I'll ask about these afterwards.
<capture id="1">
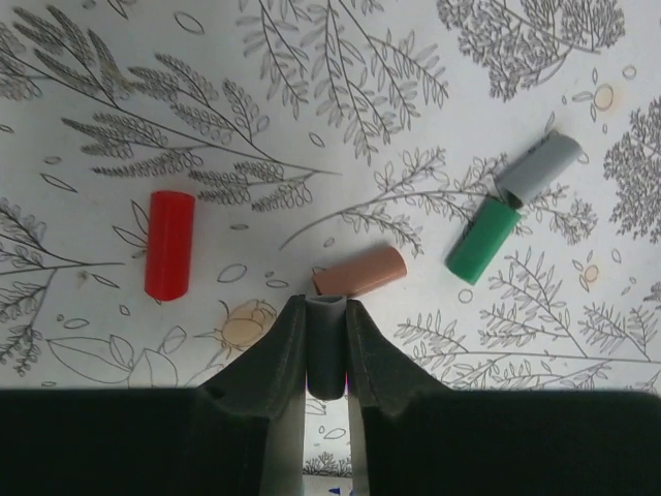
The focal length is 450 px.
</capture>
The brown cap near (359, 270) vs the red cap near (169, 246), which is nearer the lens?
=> Closer: the red cap
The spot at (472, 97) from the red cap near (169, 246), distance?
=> Looks like 0.11 metres.
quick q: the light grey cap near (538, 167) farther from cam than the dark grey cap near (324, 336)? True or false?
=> True.
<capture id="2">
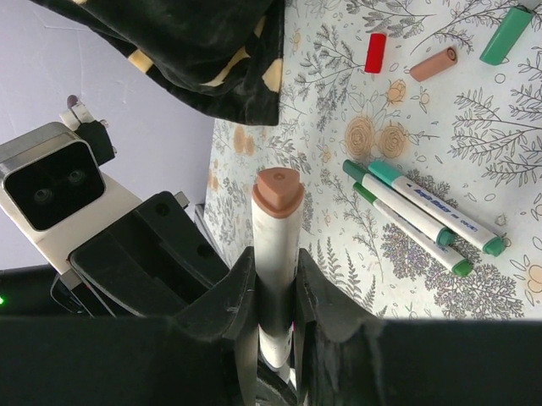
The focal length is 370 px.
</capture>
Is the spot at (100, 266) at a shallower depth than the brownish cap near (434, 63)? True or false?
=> True.
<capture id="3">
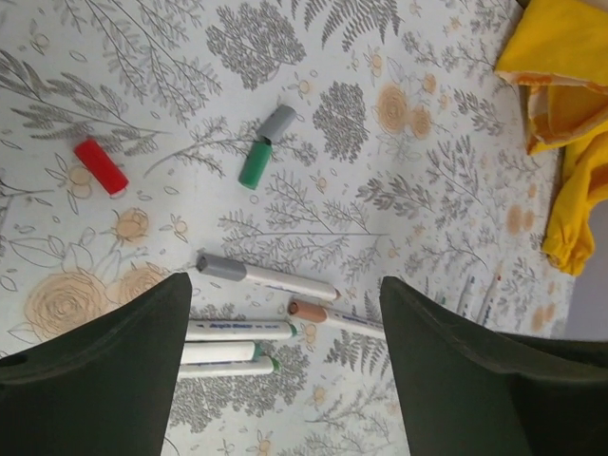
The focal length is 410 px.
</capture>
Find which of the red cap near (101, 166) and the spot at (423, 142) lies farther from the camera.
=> The more distant is the spot at (423, 142).
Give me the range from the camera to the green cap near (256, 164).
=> Depth: 0.27 metres.
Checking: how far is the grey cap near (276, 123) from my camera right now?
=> Close to 0.28 metres.
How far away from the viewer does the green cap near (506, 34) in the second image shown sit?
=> About 0.20 metres from the camera.
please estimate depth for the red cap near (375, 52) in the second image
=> Approximately 0.30 metres.
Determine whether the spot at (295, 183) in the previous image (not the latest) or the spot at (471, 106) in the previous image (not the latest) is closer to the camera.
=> It looks like the spot at (295, 183) in the previous image (not the latest) is nearer.
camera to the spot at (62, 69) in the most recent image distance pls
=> About 0.20 metres from the camera.
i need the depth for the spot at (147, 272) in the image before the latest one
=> Looks like 0.19 metres.
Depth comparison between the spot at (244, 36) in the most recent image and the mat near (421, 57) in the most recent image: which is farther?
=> My answer is the mat near (421, 57) in the most recent image.
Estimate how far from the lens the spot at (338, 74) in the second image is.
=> Its depth is about 0.35 metres.
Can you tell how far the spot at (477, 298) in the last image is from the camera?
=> Maybe 0.48 metres.
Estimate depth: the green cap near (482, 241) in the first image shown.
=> That's 0.16 metres.
